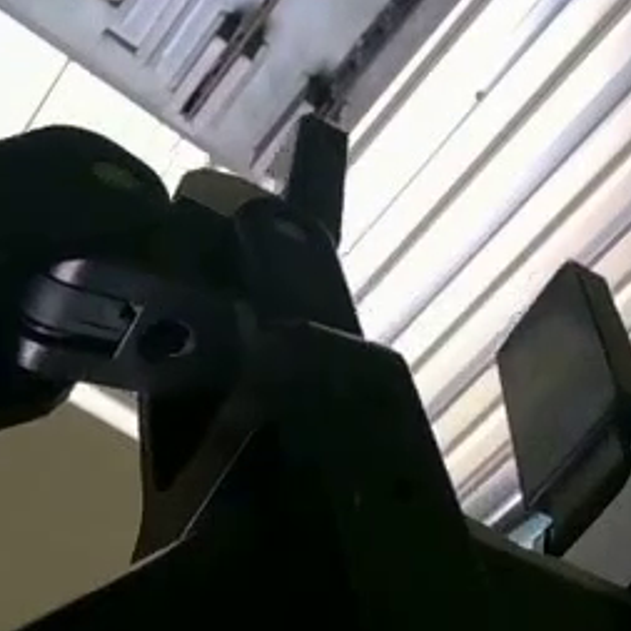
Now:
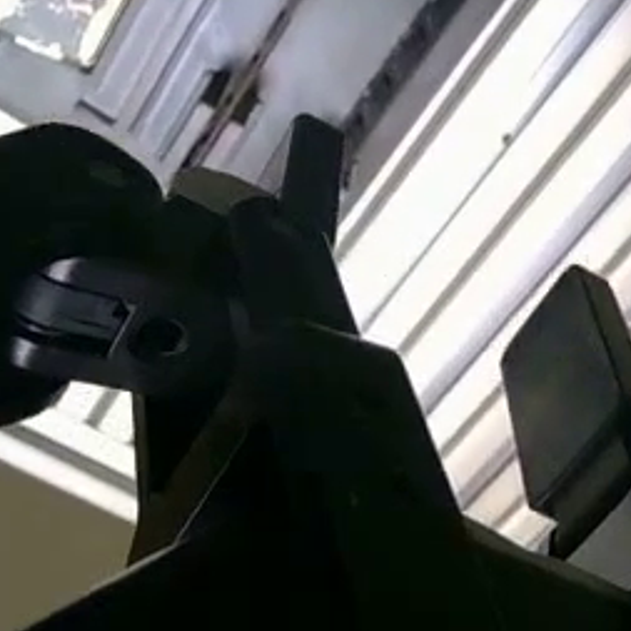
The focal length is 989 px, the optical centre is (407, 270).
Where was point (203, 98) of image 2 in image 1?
[217, 34]
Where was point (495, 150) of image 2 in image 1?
[468, 105]
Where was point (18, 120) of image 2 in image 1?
[48, 47]
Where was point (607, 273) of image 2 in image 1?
[559, 221]
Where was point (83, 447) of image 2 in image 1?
hidden
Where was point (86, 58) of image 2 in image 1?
out of view
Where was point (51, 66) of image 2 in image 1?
out of view
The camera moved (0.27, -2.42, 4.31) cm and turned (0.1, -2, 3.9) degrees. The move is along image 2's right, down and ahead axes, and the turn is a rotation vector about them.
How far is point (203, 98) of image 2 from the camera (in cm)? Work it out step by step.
Match in image 1: (217, 34)
Lens distortion: small
With the camera's turn undone = (217, 34) rotated by (-0.1, 2, -3.9) degrees = (237, 50)
Shift in y = 50 - 98 = -48 px
Pixels from centre = 50 - 270 = -220 px
Depth = (focal length * move down - pixels from centre * move ahead) / shift = (989 * (-2.42) - (-220) * 4.31) / (-48) = (-2393.38 - (-948.2)) / (-48) = -1445.18 / (-48) = 30.1 cm
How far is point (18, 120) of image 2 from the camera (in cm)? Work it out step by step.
Match in image 1: (48, 47)
Lens distortion: small
With the camera's turn undone = (48, 47) rotated by (-0.1, 2, -3.9) degrees = (73, 75)
Shift in x = 73 - 18 = 55 px
Pixels from centre = 73 - 407 = -334 px
Depth = (focal length * move right - pixels from centre * move ahead) / shift = (989 * 0.27 - (-334) * 4.31) / 55 = (267.03 - (-1439.54)) / 55 = 1706.57 / 55 = 31.0 cm
